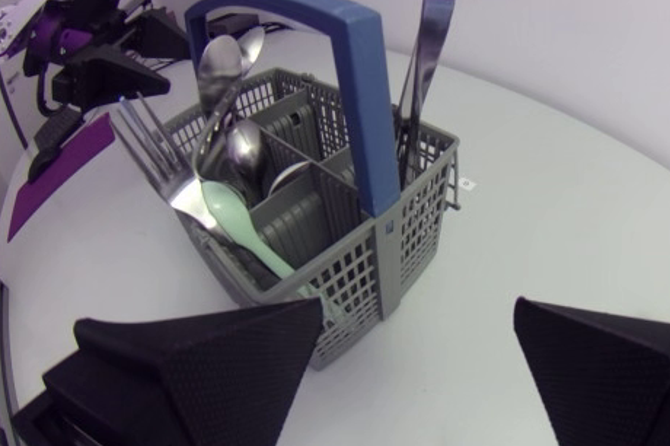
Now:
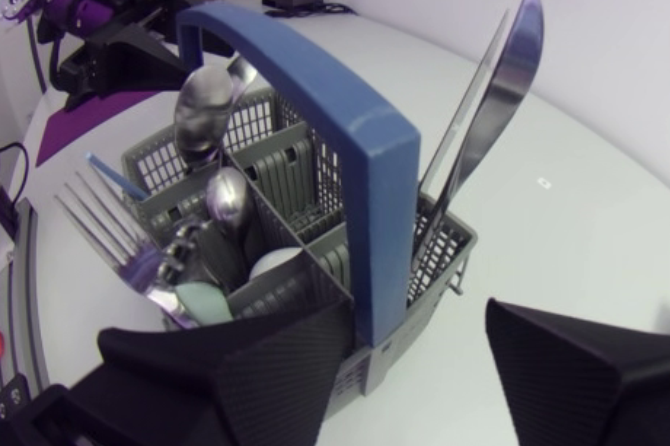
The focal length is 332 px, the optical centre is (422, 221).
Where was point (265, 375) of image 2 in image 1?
on the gripper
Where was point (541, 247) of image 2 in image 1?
[447, 272]
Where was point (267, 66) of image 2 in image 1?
moved
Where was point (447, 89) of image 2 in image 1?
hidden
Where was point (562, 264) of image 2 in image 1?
[477, 292]
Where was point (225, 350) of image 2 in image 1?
on the gripper
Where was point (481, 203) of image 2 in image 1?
hidden
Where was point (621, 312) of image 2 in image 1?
hidden
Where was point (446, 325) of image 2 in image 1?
[307, 388]
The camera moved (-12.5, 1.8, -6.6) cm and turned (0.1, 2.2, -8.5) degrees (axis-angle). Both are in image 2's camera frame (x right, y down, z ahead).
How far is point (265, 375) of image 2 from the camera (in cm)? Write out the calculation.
Same point in image 1: it moves with the camera, so can't triangulate
Depth ≈ 5.5 cm
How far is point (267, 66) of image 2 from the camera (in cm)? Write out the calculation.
Same point in image 1: it moved, so can't triangulate
Depth ≈ 7.8 cm
